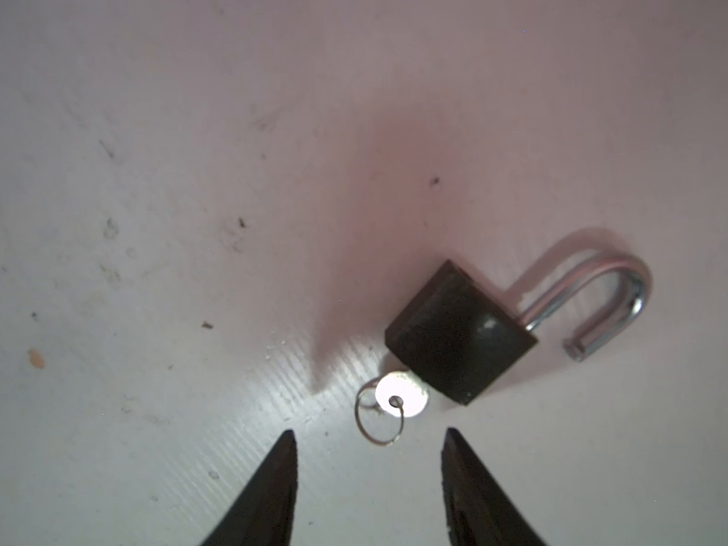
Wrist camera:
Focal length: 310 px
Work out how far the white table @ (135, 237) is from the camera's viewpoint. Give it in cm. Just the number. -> 9.2
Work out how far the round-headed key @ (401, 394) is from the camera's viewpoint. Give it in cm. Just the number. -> 10.3
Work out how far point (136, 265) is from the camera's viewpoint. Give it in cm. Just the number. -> 9.5
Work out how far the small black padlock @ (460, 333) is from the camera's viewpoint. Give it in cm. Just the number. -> 8.4
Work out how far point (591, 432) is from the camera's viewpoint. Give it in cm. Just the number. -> 10.2
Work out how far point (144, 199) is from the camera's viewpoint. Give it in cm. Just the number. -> 8.7
